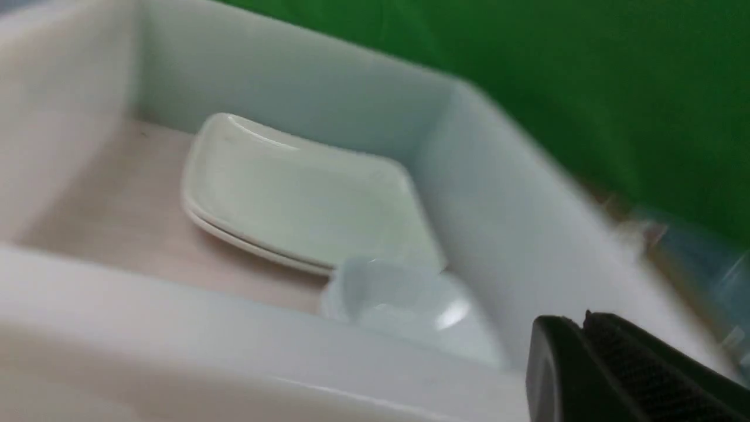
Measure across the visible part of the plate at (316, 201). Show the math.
Actual span ~ 23.2 cm
Opposite edges: (186, 166), (433, 235)
Span in pixels = sqrt((433 - 186)**2 + (235 - 166)**2) = 256 px
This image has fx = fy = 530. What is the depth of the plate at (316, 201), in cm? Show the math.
Distance = focal length * actual span / span in pixels = 530 * 23.2 / 256 = 48.0 cm
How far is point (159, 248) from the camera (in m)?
0.39
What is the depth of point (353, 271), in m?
0.35
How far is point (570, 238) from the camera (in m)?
0.35
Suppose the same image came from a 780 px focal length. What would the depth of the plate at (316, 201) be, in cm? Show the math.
Distance = focal length * actual span / span in pixels = 780 * 23.2 / 256 = 70.7 cm
